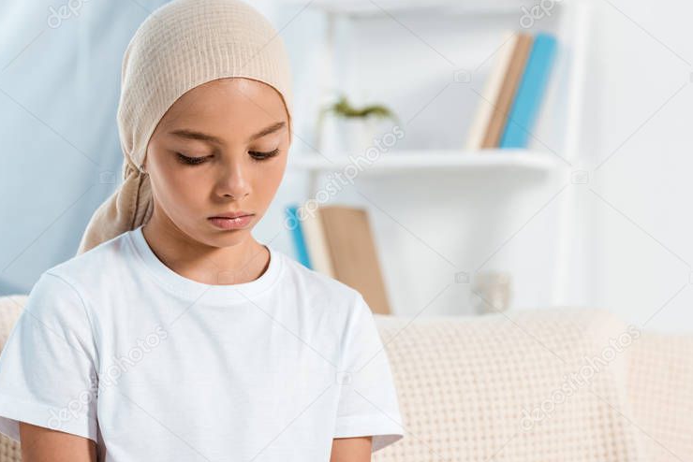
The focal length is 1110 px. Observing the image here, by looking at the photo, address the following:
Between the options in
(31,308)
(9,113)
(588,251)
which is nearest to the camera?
(31,308)

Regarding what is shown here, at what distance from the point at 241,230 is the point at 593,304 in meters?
1.48

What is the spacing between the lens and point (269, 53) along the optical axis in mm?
1003

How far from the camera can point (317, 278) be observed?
45.2 inches

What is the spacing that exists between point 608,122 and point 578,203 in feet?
0.59

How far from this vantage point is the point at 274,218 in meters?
2.57

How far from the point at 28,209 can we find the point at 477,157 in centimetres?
89

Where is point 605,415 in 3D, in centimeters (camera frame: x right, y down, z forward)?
(32, 23, 140)

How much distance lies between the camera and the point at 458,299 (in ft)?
8.11

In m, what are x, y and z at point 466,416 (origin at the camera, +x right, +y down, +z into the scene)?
(0.15, 0.23, 1.35)

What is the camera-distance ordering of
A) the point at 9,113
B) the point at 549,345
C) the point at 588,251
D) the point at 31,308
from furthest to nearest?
the point at 588,251
the point at 9,113
the point at 549,345
the point at 31,308

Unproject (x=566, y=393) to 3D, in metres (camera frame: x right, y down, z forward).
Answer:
(0.27, 0.20, 1.39)

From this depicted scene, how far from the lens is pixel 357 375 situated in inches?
43.6

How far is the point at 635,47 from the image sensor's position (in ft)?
7.51

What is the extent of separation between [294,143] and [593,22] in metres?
0.71

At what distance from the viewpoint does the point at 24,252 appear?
2.01 m

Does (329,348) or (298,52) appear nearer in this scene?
(329,348)

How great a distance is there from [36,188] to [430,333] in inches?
37.7

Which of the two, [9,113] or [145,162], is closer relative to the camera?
[145,162]

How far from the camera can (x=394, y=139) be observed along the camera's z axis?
2.49 m

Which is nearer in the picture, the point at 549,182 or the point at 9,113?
the point at 9,113

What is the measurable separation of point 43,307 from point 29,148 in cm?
112

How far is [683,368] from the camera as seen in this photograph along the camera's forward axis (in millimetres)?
1480
